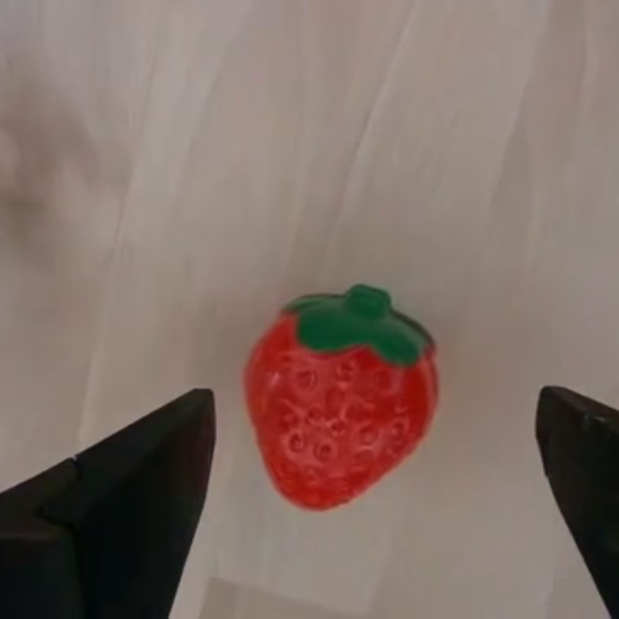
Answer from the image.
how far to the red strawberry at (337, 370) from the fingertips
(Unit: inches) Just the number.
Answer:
0.4
